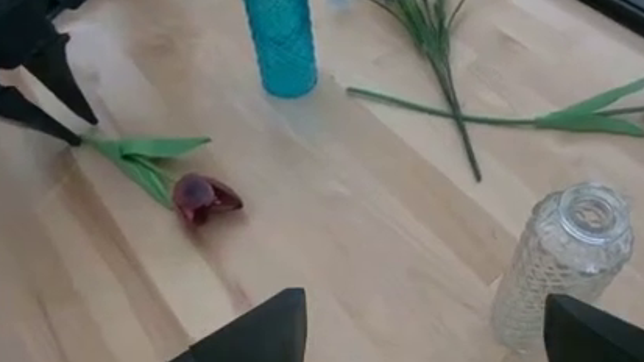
Give me the range from the camera to the spot at pixel (53, 239).
A) 295mm
B) 414mm
B)
Tell me the distance from the viewpoint to the spot at pixel (152, 0).
A) 610mm
B) 895mm
A)
Measure the straight-line distance from the spot at pixel (152, 0) to the spot at pixel (134, 356).
A) 615mm
B) 420mm
C) 287mm
D) 900mm
B)
Work out how far the spot at pixel (53, 239) is from the spot at pixel (580, 28).
A) 546mm
B) 793mm
A)
Answer this for the image: the spot at pixel (442, 22) closer to the camera than the spot at pixel (134, 356)?
A) No
B) Yes
A)
290mm: is the spot at pixel (5, 11) farther than that from the camera?
A) Yes
B) No
A)
Order the spot at pixel (622, 331) and the spot at pixel (580, 28) by distance to the camera: which is closest?
A) the spot at pixel (622, 331)
B) the spot at pixel (580, 28)
A)
